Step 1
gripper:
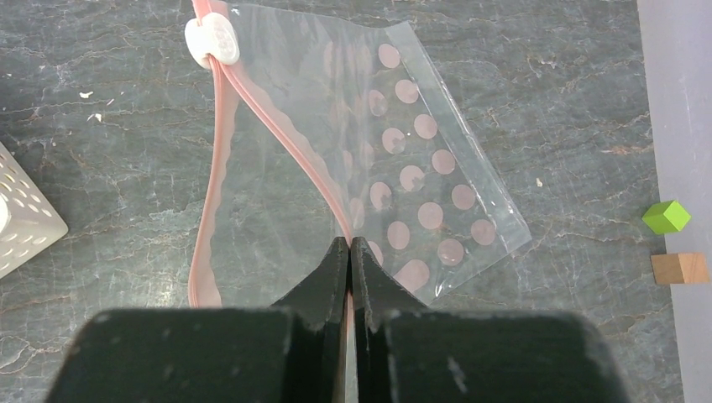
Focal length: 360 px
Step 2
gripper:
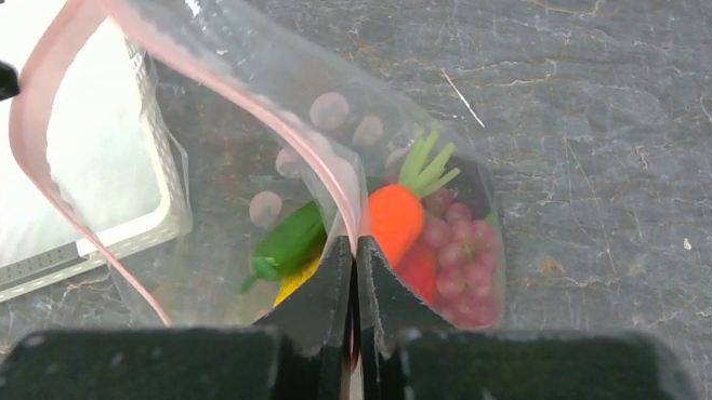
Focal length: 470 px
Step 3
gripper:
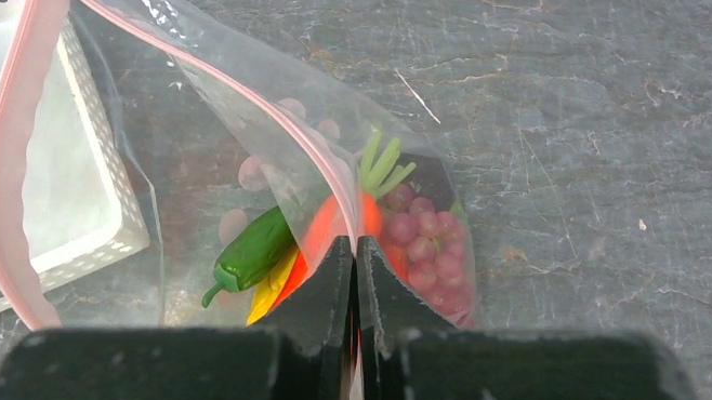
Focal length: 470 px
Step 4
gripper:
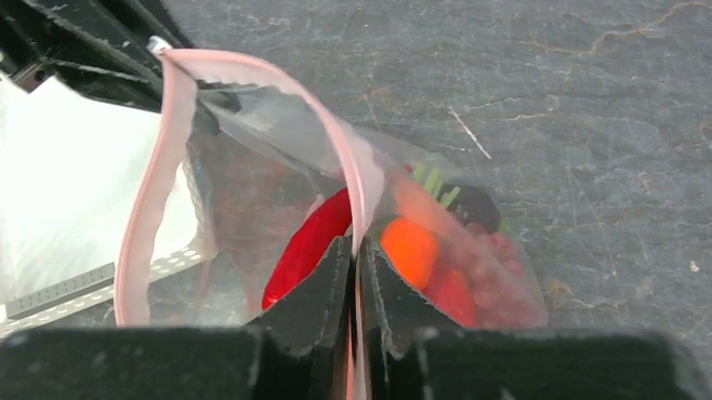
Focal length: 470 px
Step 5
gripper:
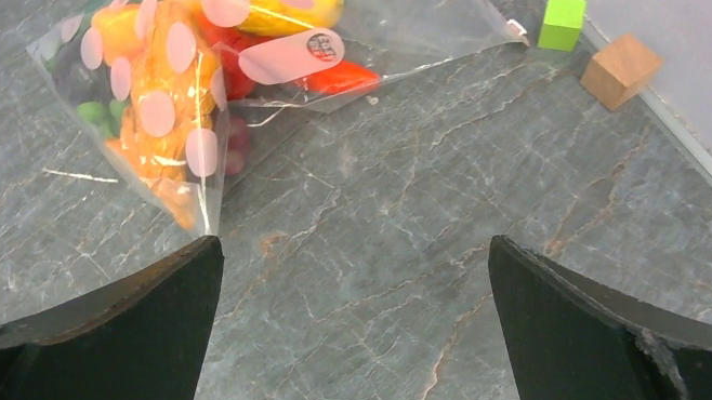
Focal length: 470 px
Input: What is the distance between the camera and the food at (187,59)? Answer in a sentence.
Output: I'd say 24.9 centimetres.
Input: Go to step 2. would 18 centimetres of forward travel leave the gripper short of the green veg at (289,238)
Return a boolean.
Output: false
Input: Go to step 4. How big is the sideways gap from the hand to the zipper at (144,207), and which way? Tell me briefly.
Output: 8.8 centimetres to the left, roughly.
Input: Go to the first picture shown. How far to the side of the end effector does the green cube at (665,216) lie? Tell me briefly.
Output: For the green cube at (665,216): 32.1 centimetres to the right.
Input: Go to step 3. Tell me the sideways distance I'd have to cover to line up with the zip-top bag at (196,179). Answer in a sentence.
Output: That's 13.8 centimetres to the left.
